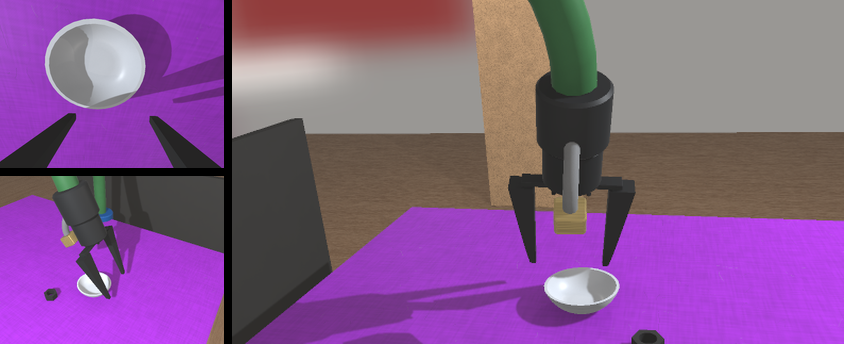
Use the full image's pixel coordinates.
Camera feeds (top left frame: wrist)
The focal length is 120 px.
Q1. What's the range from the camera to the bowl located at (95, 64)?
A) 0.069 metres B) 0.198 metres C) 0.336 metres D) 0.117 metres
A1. D) 0.117 metres

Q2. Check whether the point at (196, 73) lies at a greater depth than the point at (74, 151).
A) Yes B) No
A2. B) No

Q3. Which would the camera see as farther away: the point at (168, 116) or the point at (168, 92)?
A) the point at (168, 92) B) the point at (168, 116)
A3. B) the point at (168, 116)

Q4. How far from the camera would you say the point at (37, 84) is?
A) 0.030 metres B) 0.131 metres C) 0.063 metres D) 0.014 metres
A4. B) 0.131 metres

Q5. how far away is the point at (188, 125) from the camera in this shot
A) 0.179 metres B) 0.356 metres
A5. A) 0.179 metres

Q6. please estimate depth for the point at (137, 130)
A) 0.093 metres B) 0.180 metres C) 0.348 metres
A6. B) 0.180 metres

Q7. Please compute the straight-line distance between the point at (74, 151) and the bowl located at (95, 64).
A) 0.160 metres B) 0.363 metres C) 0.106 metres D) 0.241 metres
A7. A) 0.160 metres

